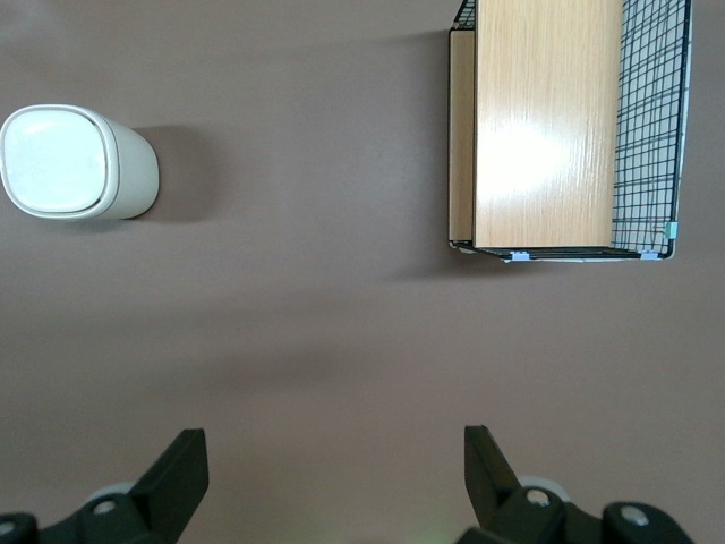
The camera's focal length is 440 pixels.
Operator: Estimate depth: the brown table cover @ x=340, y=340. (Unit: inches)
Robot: 26.0 in.
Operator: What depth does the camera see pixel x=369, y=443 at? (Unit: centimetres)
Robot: It's 67.9 cm away.
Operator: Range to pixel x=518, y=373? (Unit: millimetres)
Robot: It's about 667 mm away.
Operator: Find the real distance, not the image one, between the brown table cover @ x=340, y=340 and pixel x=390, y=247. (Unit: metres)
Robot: Straight line: 0.159 m.
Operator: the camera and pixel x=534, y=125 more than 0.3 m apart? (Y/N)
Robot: Y
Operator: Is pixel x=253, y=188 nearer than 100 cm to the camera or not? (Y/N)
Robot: Y
